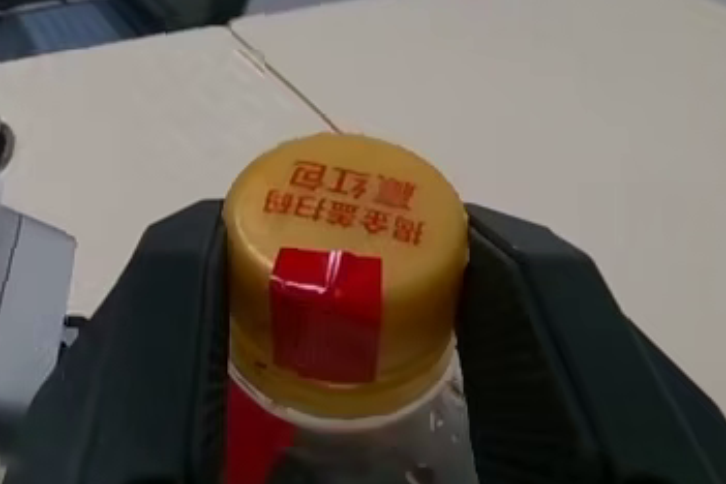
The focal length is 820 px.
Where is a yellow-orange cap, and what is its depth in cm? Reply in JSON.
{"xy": [344, 226], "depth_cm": 8.8}
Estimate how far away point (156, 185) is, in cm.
42.9
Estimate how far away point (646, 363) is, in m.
0.07
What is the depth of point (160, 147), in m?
0.47
